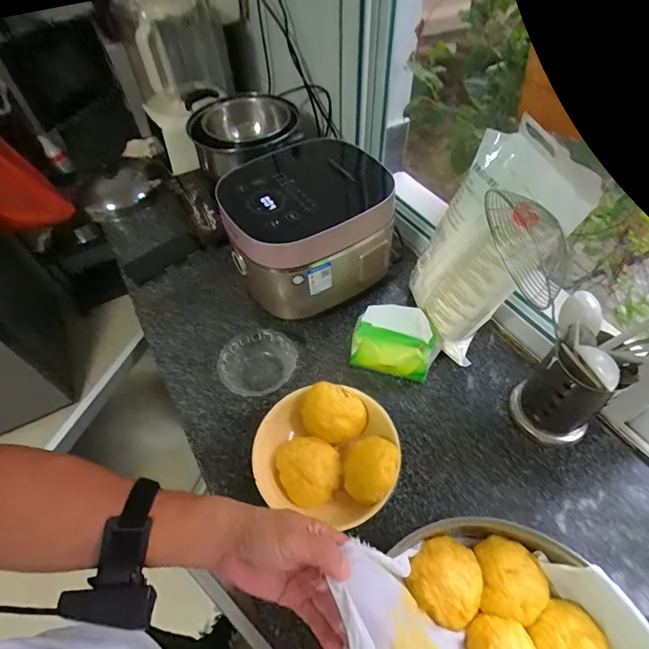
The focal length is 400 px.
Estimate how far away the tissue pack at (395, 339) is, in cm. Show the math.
Edges: (354, 328), (440, 351)
Real size ≈ 15.6 cm
Apparent size = √((440 − 354)² + (351 − 328)²) = 89 px
Distance from the camera = focal length × real size ÷ apparent size = 400 × 15.6 ÷ 89 = 70.1 cm
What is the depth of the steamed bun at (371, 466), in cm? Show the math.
Edges: (371, 436), (371, 505)
Real size ≈ 9.8 cm
Apparent size = 505 − 436 = 69 px
Distance from the camera = focal length × real size ÷ apparent size = 400 × 9.8 ÷ 69 = 56.8 cm
